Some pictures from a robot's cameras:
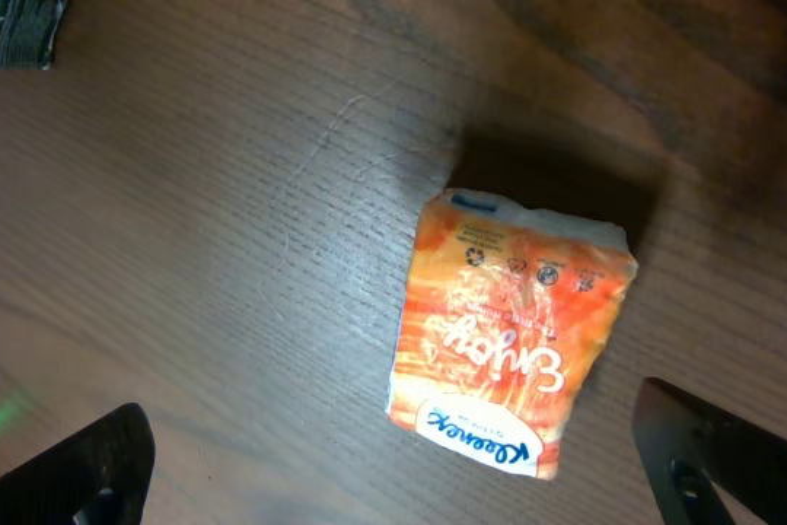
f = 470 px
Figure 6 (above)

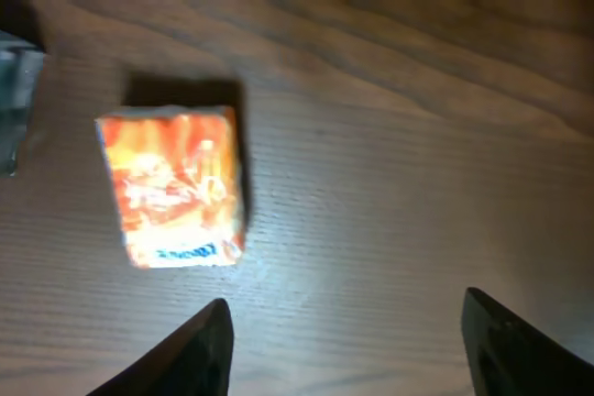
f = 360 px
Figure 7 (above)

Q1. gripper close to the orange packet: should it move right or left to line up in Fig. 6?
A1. right

